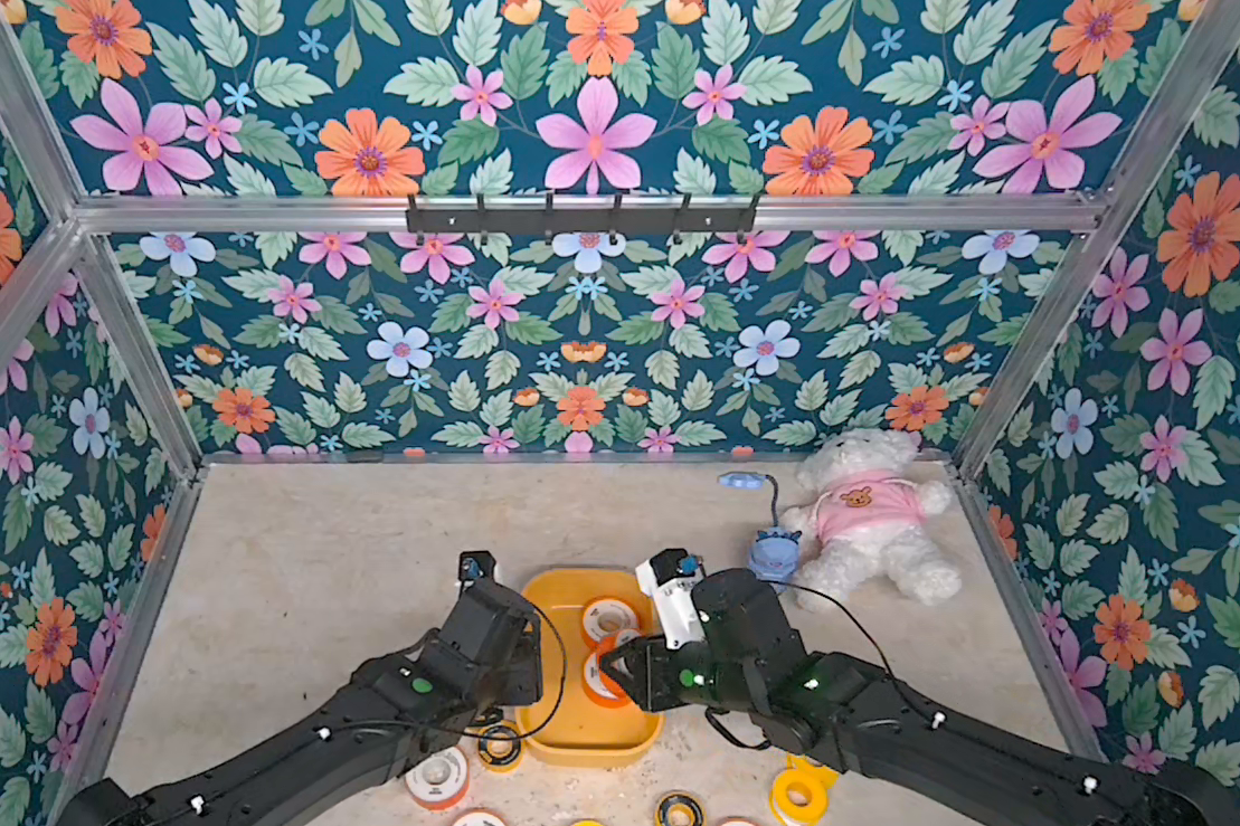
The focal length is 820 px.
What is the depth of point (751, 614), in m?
0.641
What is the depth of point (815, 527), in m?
1.090
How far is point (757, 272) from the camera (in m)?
1.031
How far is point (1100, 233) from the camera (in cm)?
95.4
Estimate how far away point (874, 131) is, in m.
0.891
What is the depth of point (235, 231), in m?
0.987
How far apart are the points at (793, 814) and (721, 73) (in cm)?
77.9
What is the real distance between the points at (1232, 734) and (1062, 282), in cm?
54.9
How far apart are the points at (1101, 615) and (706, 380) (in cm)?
57.0
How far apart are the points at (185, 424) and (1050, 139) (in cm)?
116.2
